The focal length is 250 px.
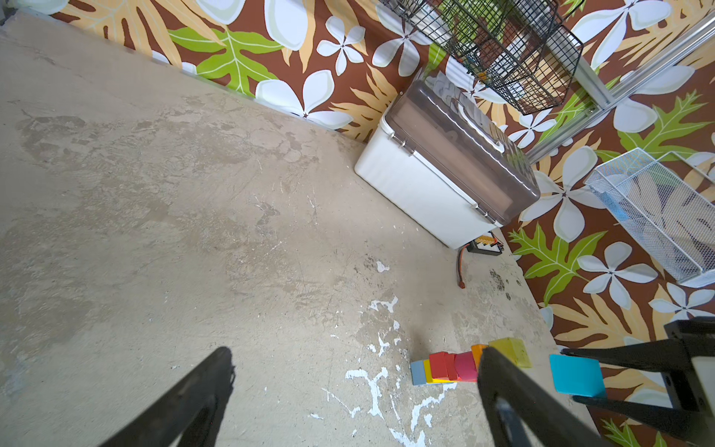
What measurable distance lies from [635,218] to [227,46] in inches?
36.60

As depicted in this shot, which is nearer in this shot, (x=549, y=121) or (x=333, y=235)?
(x=333, y=235)

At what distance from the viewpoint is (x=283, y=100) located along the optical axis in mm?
566

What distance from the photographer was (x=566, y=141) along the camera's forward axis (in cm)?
77.7

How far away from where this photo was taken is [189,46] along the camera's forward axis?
1.503 ft

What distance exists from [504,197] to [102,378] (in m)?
0.611

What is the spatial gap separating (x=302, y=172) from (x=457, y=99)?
33.3 cm

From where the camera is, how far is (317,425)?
29.6 cm

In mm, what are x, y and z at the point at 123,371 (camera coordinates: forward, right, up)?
(236, -219, -133)

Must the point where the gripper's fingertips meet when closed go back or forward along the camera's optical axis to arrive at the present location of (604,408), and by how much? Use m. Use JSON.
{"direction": "forward", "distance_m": 0.120}

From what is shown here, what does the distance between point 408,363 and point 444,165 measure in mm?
337

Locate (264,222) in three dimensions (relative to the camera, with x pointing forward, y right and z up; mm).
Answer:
(391, -142, -3)

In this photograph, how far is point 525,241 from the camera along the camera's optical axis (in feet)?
2.739

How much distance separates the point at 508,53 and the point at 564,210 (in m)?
0.501

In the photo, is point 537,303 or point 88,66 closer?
point 88,66

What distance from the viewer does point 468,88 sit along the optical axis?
616 millimetres

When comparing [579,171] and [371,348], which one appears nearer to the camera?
[371,348]

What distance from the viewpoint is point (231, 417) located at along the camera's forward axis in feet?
0.852

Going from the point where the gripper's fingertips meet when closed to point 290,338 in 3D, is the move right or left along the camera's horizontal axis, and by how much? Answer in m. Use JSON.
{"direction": "left", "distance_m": 0.085}

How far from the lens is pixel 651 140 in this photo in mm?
620

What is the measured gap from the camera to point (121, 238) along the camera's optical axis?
28.5cm

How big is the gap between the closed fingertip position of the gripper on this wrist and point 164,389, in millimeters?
260

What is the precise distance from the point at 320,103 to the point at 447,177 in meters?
0.331

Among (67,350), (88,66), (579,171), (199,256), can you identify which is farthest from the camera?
(579,171)

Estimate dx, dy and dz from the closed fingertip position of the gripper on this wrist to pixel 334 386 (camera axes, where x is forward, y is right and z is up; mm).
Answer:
(233, -27, -152)

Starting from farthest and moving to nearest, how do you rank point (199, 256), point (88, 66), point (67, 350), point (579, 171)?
point (579, 171), point (88, 66), point (199, 256), point (67, 350)

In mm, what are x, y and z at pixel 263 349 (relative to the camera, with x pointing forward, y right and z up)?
(305, -113, -147)
